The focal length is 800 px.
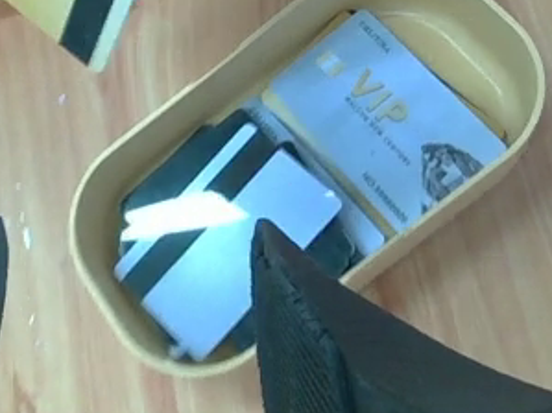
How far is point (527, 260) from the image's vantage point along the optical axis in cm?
32.9

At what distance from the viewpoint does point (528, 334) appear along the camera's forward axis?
0.323m

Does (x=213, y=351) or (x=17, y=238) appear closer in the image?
(x=213, y=351)

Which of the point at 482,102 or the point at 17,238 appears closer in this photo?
the point at 482,102

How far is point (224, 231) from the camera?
32.8cm

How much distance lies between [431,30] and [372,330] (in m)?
0.278

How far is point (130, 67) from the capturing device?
37.7cm

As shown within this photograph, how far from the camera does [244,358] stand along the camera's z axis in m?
0.304

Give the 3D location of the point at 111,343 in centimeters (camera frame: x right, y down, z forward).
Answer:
(-7.3, 6.0, 34.9)

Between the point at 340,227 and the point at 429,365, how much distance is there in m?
0.238

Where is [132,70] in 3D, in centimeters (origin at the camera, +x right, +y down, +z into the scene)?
(-7.0, -6.6, 37.6)

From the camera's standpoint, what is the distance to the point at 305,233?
12.72 inches

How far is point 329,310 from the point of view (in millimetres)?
101

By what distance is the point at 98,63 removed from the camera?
204mm

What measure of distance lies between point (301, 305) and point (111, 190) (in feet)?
0.801

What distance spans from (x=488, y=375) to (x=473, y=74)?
27.5 cm

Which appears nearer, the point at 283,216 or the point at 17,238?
the point at 283,216

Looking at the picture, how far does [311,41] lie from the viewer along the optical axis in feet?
1.146

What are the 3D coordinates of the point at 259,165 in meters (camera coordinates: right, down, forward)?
(-0.008, -0.018, 0.333)

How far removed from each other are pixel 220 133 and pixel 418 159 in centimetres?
8.1

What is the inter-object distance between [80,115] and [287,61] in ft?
0.343
